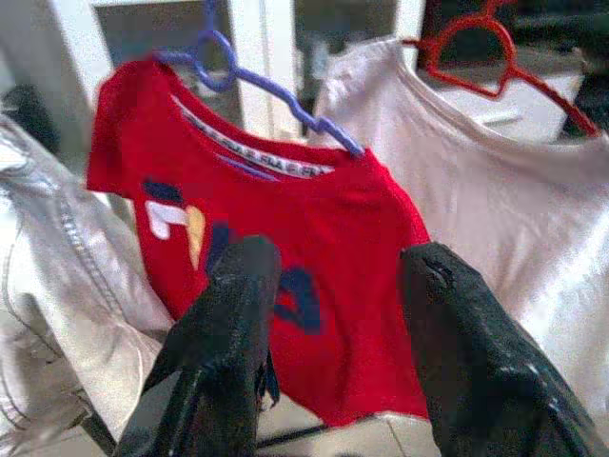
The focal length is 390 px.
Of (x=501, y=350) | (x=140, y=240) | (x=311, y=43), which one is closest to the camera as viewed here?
(x=501, y=350)

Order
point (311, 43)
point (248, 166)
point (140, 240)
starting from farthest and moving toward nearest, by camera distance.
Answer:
point (311, 43)
point (140, 240)
point (248, 166)

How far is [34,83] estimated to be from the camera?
890 mm

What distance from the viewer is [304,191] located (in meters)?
0.277

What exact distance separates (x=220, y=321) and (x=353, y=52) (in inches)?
15.16

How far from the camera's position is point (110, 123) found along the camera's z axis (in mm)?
380

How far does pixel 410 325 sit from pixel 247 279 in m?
0.042

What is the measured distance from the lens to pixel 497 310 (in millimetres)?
68

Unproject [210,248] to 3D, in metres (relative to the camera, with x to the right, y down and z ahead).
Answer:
(-0.092, 0.018, 0.367)

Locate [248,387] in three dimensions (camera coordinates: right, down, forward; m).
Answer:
(-0.010, 0.027, 0.065)

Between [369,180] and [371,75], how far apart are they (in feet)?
0.684

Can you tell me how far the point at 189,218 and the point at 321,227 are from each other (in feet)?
0.496

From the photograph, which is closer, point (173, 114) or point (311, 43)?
point (173, 114)

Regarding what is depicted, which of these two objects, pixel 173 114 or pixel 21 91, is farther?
pixel 21 91

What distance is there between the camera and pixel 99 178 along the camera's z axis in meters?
0.429

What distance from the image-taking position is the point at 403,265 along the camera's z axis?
95mm

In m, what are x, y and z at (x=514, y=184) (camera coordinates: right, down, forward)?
(0.187, -0.041, 0.351)

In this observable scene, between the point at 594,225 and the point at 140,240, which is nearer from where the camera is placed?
the point at 594,225

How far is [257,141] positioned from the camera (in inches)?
10.97

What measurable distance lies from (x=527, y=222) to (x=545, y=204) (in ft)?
0.070

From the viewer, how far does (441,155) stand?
0.390m

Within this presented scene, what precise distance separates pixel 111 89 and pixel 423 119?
11.81 inches

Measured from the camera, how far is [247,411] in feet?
0.217
